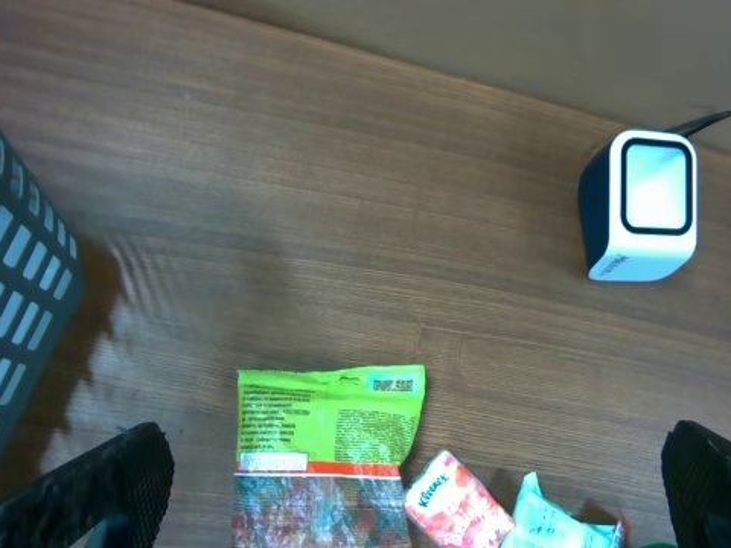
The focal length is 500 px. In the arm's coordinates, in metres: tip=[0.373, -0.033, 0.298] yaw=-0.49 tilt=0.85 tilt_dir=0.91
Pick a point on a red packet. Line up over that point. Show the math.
Red packet: pixel (454, 509)
Where the gripper would land: (343, 463)
Gap right in the image ≈ 0.082 m
Gap up in the image ≈ -0.030 m
Image right, in the arm's axes = (cos(yaw), sin(yaw)) = (cos(-0.49), sin(-0.49)) = (0.882, -0.471)
Image up, in the arm's axes = (-sin(yaw), cos(yaw)) = (0.471, 0.882)
Move = gap right * image right + gap up * image up = 0.082 * (0.882, -0.471) + (-0.030) * (0.471, 0.882) = (0.058, -0.065) m
Target = tip + move = (0.373, -0.033) + (0.058, -0.065) = (0.431, -0.098) m
Length of the move = sqrt(0.058^2 + (-0.065)^2) = 0.087 m
Already lined up (within 0.02 m)? 0.087 >= 0.02, so no
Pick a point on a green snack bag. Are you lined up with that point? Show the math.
Green snack bag: pixel (329, 423)
Where the gripper would land: (343, 463)
Gap right in the image ≈ -0.011 m
Gap up in the image ≈ 0.027 m
Image right, in the arm's axes = (cos(yaw), sin(yaw)) = (cos(-0.49), sin(-0.49)) = (0.882, -0.471)
Image up, in the arm's axes = (-sin(yaw), cos(yaw)) = (0.471, 0.882)
Move = gap right * image right + gap up * image up = -0.011 * (0.882, -0.471) + 0.027 * (0.471, 0.882) = (0.003, 0.029) m
Target = tip + move = (0.373, -0.033) + (0.003, 0.029) = (0.376, -0.004) m
Length of the move = sqrt(0.003^2 + 0.029^2) = 0.029 m
Lined up (within 0.02 m)? 0.029 >= 0.02, so no
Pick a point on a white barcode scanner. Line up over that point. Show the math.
White barcode scanner: pixel (637, 187)
Where the gripper would land: (343, 463)
Gap right in the image ≈ 0.238 m
Gap up in the image ≈ 0.227 m
Image right, in the arm's axes = (cos(yaw), sin(yaw)) = (cos(-0.49), sin(-0.49)) = (0.882, -0.471)
Image up, in the arm's axes = (-sin(yaw), cos(yaw)) = (0.471, 0.882)
Move = gap right * image right + gap up * image up = 0.238 * (0.882, -0.471) + 0.227 * (0.471, 0.882) = (0.317, 0.088) m
Target = tip + move = (0.373, -0.033) + (0.317, 0.088) = (0.690, 0.055) m
Length of the move = sqrt(0.317^2 + 0.088^2) = 0.329 m
Already lined up (within 0.02 m)? 0.329 >= 0.02, so no
